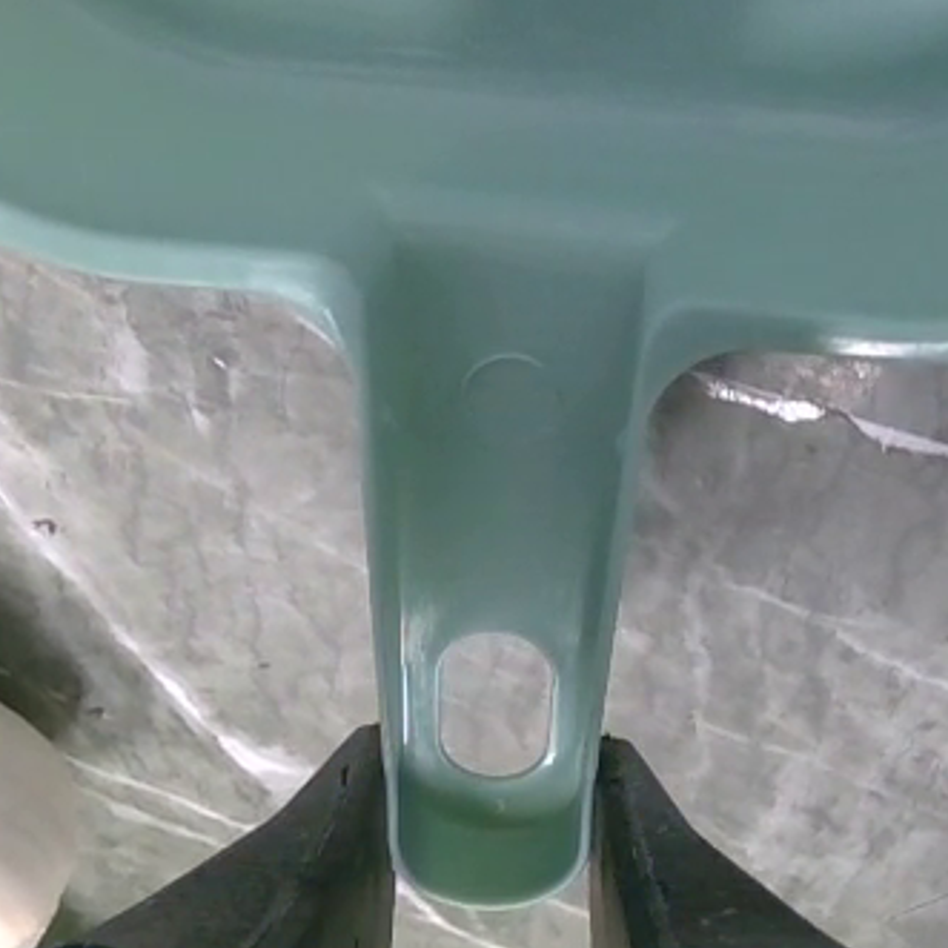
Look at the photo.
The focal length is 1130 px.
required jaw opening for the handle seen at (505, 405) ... 3 cm
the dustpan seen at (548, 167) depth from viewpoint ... 11 cm
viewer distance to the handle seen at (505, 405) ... 11 cm
